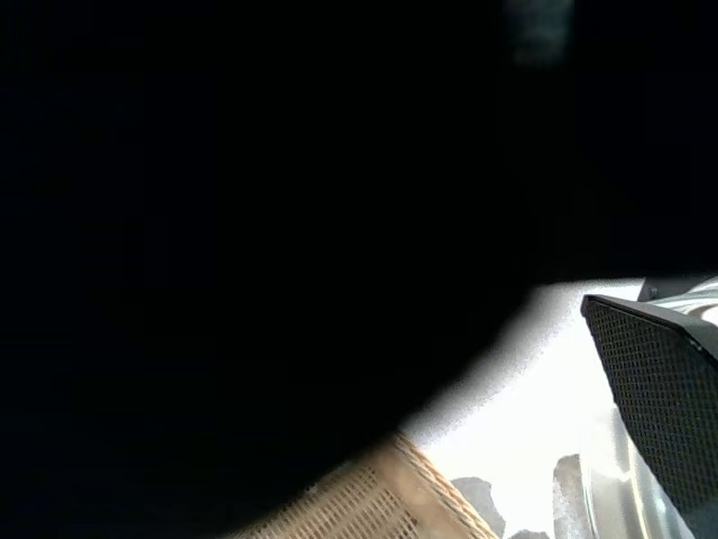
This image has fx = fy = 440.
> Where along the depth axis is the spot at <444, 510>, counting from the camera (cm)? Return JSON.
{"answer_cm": 32.0}
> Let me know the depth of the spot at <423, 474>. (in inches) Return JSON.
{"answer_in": 13.1}
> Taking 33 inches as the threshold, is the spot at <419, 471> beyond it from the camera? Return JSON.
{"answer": false}
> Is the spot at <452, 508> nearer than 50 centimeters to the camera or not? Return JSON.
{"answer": true}
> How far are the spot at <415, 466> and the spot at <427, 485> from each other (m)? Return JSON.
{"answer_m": 0.017}
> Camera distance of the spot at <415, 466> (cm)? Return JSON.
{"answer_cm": 34.0}
